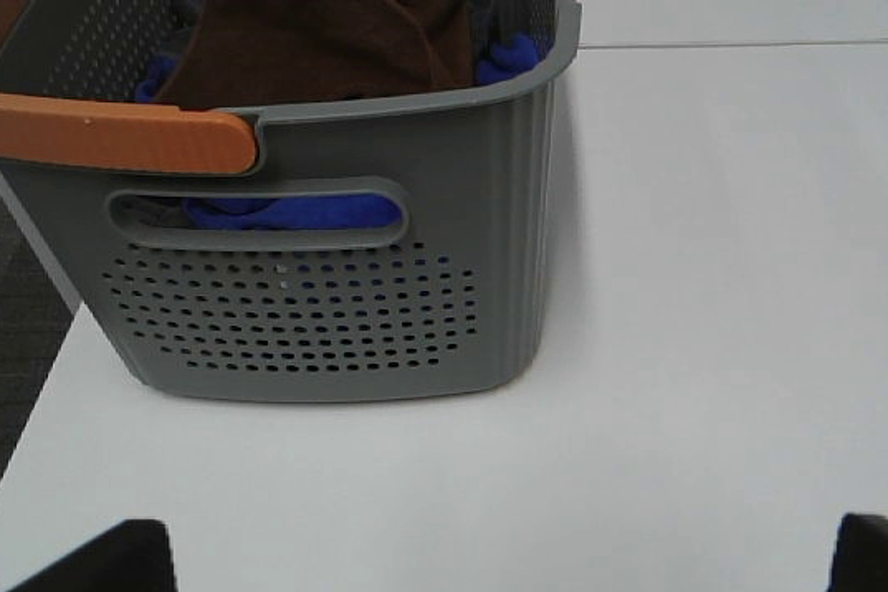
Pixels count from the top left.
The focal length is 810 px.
1. In the direction the gripper is pointing, how far off is the dark brown terry towel located at <258, 50>? Report lengths in centimetres.
roughly 40.3 cm
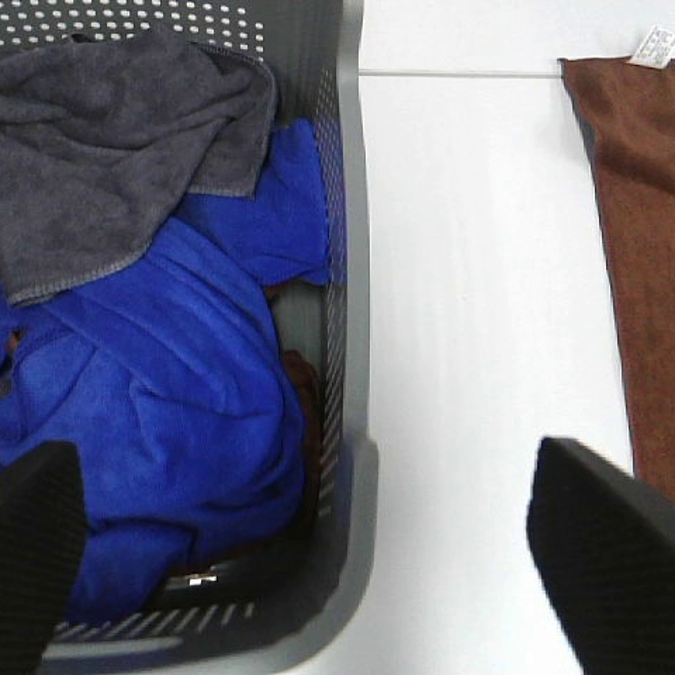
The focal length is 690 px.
2. In the direction the gripper is pointing, how far off is the grey perforated basket located at <307, 38>? Report lengths in centimetres.
roughly 32.5 cm
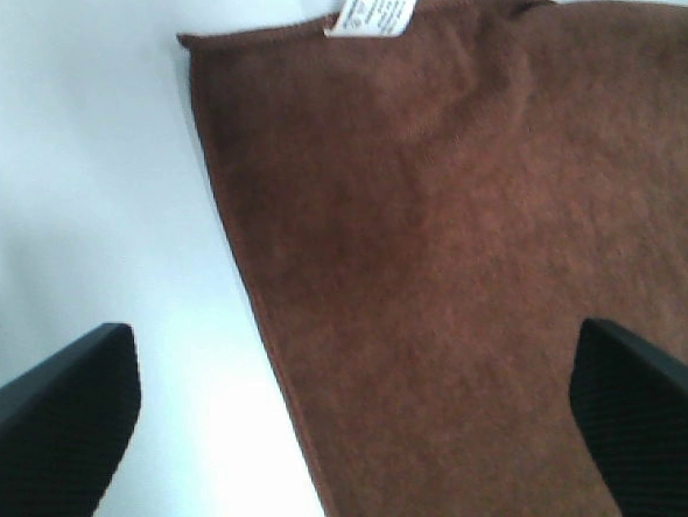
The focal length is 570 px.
3. In the direction the gripper is pointing, how far off is the white tag located at <378, 8>? Report lengths in centimetres.
roughly 12.0 cm
